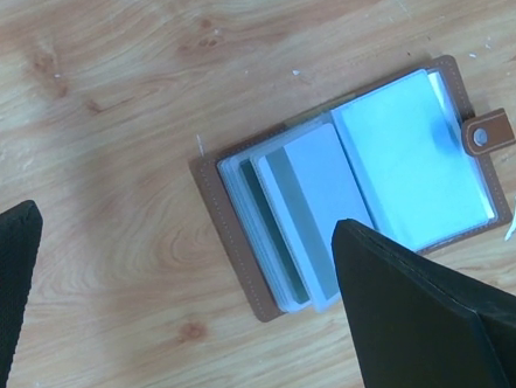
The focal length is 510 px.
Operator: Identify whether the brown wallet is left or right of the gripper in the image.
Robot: right
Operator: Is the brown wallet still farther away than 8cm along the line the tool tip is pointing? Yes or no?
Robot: yes
